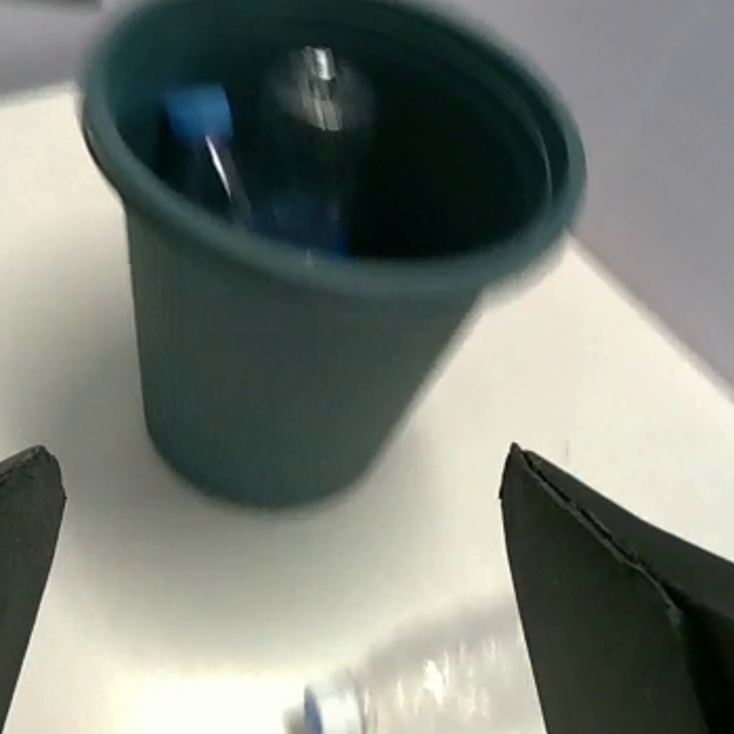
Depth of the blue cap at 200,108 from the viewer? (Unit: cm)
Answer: 42.5
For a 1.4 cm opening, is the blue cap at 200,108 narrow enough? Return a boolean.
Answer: false
